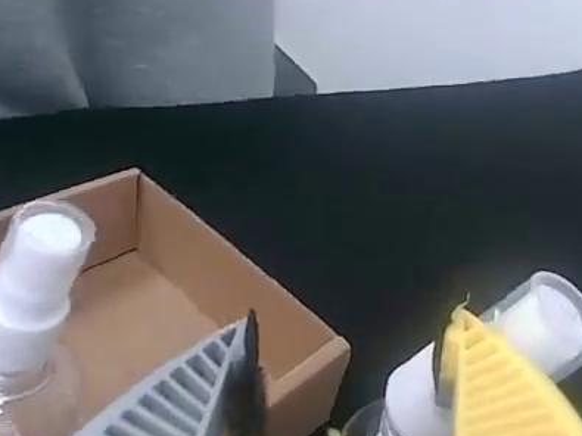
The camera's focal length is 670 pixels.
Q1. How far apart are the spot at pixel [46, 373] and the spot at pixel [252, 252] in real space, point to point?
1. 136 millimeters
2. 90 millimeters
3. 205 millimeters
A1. 3. 205 millimeters

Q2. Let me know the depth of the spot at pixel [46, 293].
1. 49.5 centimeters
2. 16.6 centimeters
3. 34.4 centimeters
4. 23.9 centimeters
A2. 2. 16.6 centimeters

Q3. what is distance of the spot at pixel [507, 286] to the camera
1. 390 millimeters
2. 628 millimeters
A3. 1. 390 millimeters

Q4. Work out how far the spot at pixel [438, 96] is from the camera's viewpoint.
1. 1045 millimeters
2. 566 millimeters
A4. 2. 566 millimeters

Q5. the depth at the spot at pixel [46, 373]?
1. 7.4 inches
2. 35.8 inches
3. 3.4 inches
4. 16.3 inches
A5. 1. 7.4 inches

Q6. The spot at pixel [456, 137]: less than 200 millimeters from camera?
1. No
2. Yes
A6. 1. No

